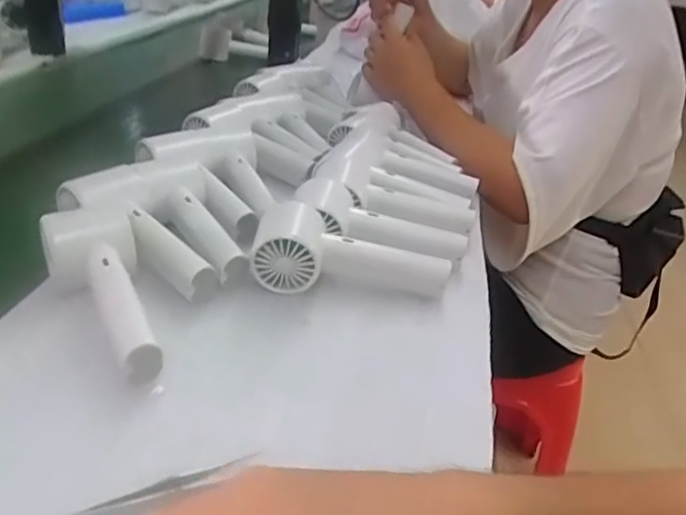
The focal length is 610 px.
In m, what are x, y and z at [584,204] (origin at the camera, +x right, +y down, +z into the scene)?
(0.308, -0.068, 0.780)

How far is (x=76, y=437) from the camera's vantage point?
15.10 inches

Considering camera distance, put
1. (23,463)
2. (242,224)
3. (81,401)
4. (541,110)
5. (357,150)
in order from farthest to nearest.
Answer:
(541,110), (357,150), (242,224), (81,401), (23,463)

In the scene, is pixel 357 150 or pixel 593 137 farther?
pixel 593 137

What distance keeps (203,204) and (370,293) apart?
0.531ft

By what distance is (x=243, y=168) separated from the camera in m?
0.581

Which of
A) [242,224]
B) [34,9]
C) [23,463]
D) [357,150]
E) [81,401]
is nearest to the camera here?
[23,463]

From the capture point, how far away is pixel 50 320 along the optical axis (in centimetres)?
42.8

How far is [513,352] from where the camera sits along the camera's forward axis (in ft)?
2.812

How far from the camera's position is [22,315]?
0.422 metres

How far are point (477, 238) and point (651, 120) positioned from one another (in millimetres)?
356

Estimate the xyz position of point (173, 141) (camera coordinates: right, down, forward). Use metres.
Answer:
(-0.159, -0.109, 0.576)

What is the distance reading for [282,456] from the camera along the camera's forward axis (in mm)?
456

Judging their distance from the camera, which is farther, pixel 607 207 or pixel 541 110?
pixel 607 207

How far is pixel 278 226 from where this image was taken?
51.2cm

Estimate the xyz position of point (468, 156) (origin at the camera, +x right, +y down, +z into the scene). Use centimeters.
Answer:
(13.7, -11.1, 66.8)

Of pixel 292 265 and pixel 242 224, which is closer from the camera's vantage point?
pixel 292 265

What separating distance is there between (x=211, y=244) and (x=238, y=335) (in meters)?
0.076

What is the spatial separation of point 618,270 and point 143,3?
107.8 cm

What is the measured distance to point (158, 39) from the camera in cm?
132.1

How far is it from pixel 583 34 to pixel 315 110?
0.323 metres

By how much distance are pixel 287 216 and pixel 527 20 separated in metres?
0.564

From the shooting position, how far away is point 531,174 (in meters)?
0.662
